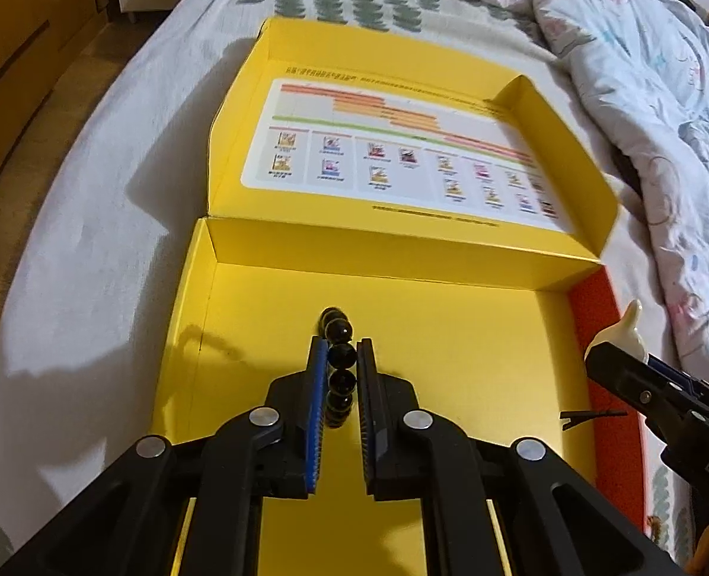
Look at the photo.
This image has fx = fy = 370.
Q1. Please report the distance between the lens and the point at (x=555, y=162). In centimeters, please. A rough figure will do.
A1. Maybe 33 centimeters.

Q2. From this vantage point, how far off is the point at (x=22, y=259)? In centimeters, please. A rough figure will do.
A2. Depth: 24 centimeters.

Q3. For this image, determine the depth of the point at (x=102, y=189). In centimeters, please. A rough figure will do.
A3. The camera is 26 centimeters from the point at (x=102, y=189).

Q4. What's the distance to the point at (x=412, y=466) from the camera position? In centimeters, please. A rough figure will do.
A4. About 7 centimeters from the camera.

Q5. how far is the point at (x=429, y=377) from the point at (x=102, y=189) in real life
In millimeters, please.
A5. Close to 313 millimeters.

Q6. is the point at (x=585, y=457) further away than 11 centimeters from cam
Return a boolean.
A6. true

